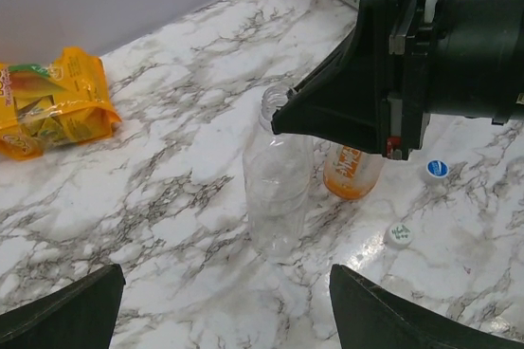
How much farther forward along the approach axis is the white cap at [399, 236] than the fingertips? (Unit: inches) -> About 7.3 in.
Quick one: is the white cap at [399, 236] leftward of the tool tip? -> No.
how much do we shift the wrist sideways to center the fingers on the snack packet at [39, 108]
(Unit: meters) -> Left 0.253 m.
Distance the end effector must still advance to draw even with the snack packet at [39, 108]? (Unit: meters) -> About 0.342 m.
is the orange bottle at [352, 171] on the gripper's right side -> Yes.
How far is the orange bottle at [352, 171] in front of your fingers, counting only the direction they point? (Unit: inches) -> About 8.9 in.
